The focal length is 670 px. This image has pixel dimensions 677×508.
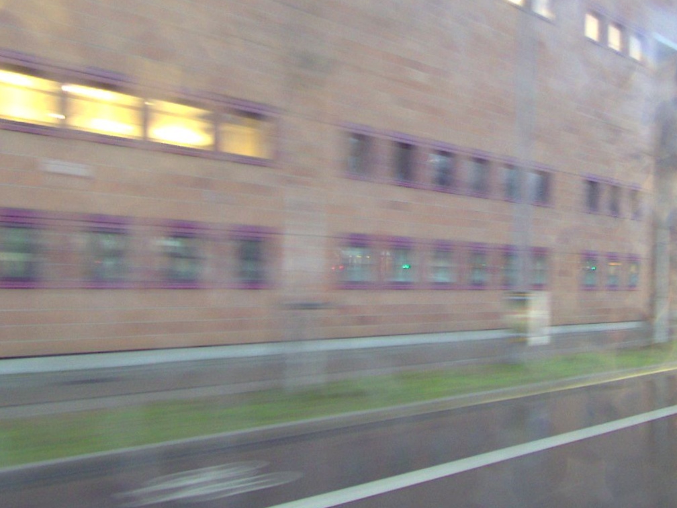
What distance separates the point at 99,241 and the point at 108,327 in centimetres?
121

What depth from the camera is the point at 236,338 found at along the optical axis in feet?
36.0

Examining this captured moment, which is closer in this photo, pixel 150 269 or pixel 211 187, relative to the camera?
pixel 150 269

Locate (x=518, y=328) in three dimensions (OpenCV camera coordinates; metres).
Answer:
(3.14, 1.25, 11.57)

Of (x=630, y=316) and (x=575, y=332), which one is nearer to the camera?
(x=575, y=332)

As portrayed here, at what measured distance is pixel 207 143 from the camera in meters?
10.7

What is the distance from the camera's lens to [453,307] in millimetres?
14398

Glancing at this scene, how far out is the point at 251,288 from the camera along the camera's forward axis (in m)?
11.2

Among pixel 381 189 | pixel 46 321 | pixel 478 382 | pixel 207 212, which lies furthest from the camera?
pixel 381 189

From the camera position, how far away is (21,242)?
9116 millimetres

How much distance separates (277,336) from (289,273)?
1076 millimetres

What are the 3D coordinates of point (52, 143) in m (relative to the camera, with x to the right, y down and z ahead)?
(-3.90, -1.44, 9.18)

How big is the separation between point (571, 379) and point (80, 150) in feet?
26.1

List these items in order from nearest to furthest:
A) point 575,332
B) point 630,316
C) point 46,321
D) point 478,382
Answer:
point 46,321 → point 478,382 → point 575,332 → point 630,316

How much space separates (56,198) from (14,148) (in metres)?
0.80

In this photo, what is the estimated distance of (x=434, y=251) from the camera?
14246mm

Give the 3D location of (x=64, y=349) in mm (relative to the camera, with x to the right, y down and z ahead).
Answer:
(-3809, 1270, 9238)

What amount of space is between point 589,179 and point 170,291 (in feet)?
40.1

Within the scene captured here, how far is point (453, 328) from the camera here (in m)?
14.4

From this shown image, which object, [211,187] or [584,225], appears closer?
[211,187]

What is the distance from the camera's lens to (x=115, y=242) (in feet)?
32.6

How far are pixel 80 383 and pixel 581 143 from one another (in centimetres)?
1405

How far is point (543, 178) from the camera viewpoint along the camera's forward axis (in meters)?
17.1
